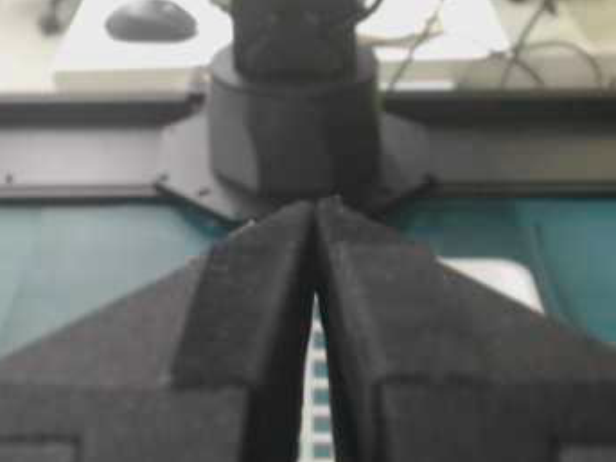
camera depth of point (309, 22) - 76.8 centimeters
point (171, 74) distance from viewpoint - 115.1 centimeters
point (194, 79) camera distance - 113.6 centimeters
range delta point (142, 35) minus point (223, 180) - 41.6 centimeters
